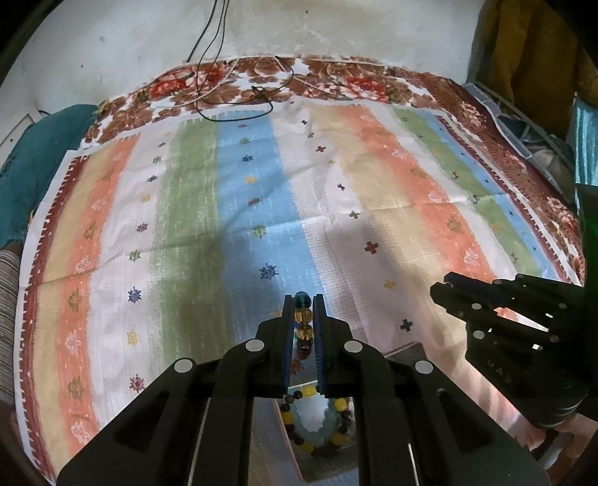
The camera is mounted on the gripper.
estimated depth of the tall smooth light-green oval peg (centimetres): no tall smooth light-green oval peg in view
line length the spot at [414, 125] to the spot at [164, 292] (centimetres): 72.0
